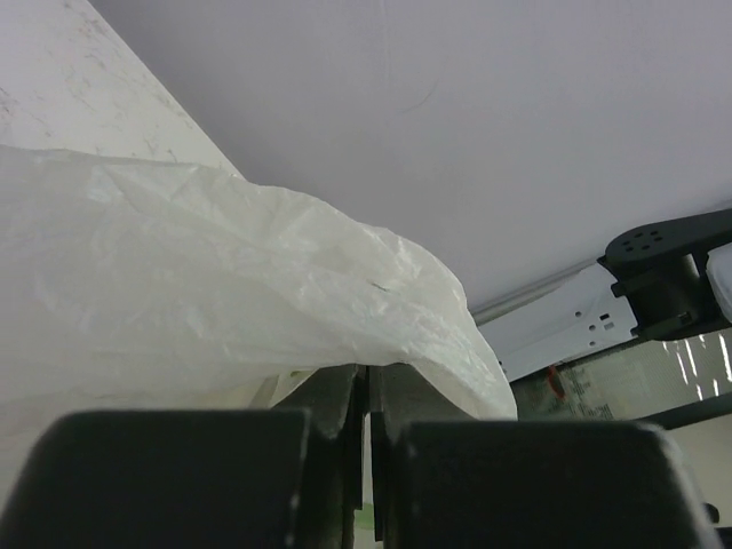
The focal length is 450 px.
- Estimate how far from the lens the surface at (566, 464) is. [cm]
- 3.2 cm.
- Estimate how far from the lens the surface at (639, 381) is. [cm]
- 318.3 cm.
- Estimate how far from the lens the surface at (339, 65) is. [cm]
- 57.2 cm.
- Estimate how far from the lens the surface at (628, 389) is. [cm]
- 323.5 cm.
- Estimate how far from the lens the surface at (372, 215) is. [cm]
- 71.5 cm.
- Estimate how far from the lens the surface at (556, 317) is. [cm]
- 41.5 cm.
